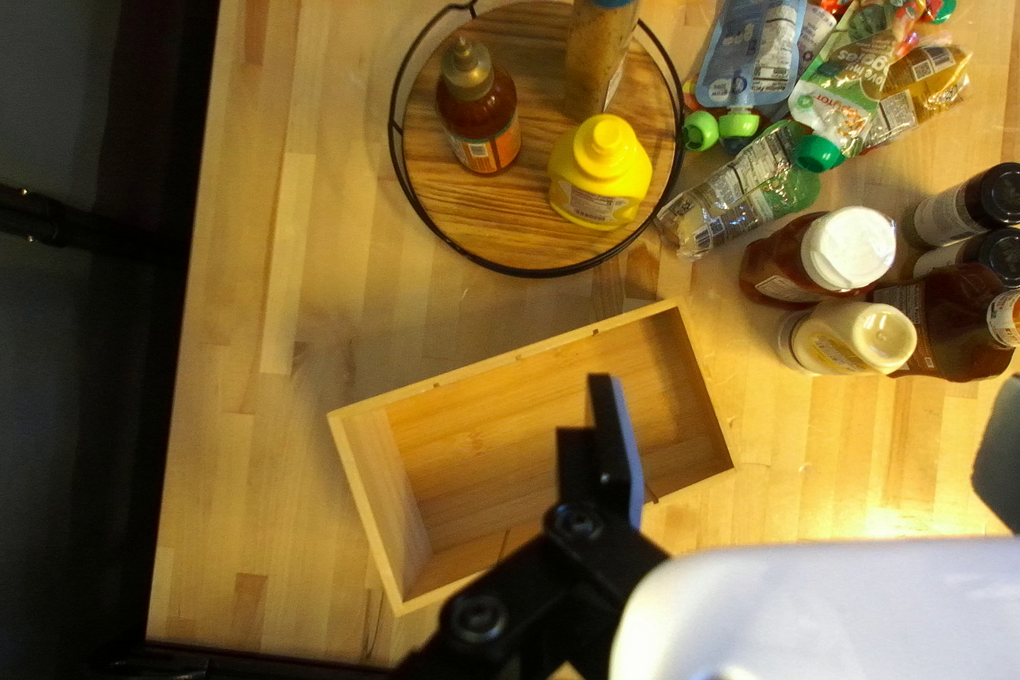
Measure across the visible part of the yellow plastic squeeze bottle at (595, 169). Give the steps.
Actual size ≈ 6.9 cm
Edges: (552, 149), (645, 193)
Size in pixels = √((645 − 552)² + (193 − 149)²) = 103 px
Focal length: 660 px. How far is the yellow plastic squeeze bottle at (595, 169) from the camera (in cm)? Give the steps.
Depth = focal length × actual size ÷ size in pixels = 660 × 6.9 ÷ 103 = 44.2 cm
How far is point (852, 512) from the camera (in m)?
0.565
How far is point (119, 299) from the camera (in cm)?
71.8
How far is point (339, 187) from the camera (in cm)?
58.0
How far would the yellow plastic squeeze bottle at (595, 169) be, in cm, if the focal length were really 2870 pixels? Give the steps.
Depth = focal length × actual size ÷ size in pixels = 2870 × 6.9 ÷ 103 = 192.3 cm
